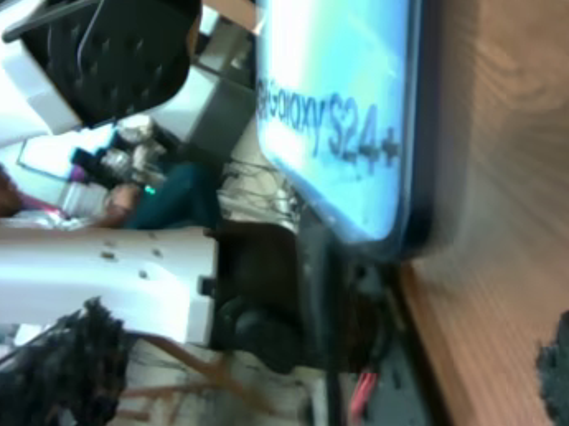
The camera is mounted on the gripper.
Tell me the sideways offset of the phone relative to the end effector.
Left 0.003 m.

